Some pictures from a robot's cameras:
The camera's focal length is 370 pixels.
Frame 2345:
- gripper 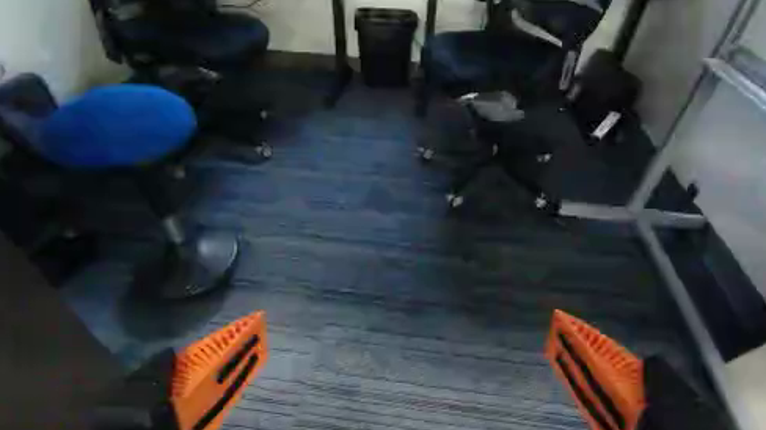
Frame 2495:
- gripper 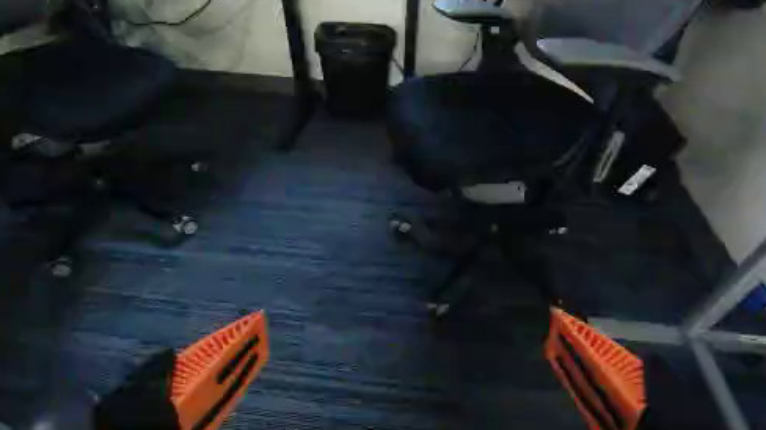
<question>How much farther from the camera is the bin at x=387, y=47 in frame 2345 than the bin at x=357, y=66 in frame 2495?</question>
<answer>0.48 meters</answer>
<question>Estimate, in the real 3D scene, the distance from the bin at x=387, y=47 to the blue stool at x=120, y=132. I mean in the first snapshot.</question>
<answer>Around 1.77 meters</answer>
